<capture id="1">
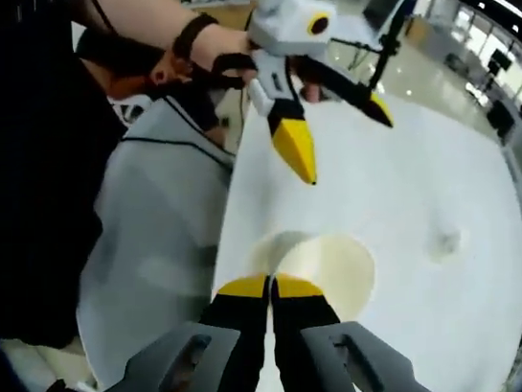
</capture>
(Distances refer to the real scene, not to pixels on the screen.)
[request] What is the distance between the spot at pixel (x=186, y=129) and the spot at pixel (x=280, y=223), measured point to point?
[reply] Approx. 20.9 centimeters
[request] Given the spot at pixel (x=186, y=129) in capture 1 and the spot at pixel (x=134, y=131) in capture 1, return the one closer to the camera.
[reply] The spot at pixel (x=134, y=131) in capture 1
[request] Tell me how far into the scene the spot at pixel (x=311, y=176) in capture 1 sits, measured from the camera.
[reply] Approx. 13.6 centimeters
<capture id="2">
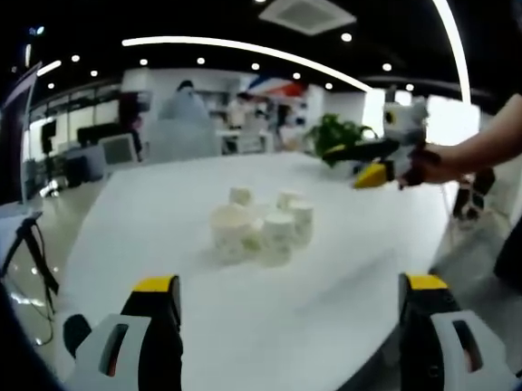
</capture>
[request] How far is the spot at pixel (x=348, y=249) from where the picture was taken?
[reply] Approx. 36.7 centimeters
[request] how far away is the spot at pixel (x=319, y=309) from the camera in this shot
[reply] Approx. 23.5 centimeters
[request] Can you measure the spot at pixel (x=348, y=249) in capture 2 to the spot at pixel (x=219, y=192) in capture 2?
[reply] Approx. 44.6 centimeters
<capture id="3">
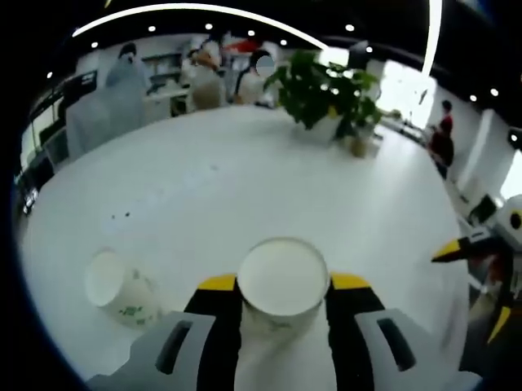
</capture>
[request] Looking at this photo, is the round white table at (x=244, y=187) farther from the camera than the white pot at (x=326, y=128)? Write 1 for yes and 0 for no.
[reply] 0
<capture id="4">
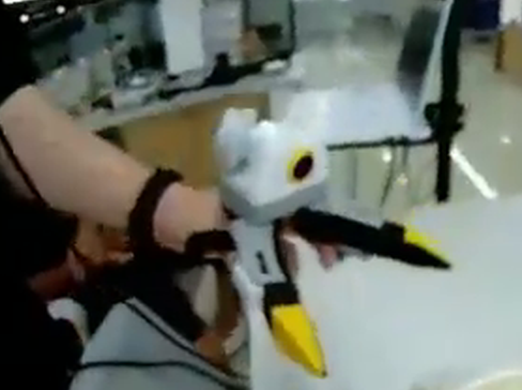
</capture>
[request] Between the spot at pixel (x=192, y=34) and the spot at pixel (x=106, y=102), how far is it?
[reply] Approx. 429.2 centimeters
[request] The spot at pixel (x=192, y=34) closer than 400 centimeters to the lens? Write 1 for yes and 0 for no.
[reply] 0
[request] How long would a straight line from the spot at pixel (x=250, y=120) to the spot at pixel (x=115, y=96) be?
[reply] Approx. 195.2 centimeters
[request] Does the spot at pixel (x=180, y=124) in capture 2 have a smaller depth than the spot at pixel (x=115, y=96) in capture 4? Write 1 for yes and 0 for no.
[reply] 1
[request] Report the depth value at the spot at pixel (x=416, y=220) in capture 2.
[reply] Approx. 47.7 centimeters
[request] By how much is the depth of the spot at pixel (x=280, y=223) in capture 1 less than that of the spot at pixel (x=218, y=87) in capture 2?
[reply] 418.1 centimeters
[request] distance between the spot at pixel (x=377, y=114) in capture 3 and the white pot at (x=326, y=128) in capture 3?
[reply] Approx. 18.3 centimeters
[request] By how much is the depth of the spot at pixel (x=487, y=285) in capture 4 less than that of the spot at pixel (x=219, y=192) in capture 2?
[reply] 16.9 centimeters
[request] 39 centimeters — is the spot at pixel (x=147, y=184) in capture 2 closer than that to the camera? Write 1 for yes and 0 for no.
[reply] 0
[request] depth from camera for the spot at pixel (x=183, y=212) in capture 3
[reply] Approx. 23.8 centimeters
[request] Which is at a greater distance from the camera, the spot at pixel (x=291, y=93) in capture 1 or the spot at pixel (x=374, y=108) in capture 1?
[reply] The spot at pixel (x=374, y=108) in capture 1
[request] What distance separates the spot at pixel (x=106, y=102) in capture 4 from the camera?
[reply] Approx. 228.4 centimeters
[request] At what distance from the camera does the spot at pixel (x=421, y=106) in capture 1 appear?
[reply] Approx. 47.2 centimeters
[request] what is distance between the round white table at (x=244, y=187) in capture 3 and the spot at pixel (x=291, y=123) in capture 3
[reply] Approx. 53.2 centimeters
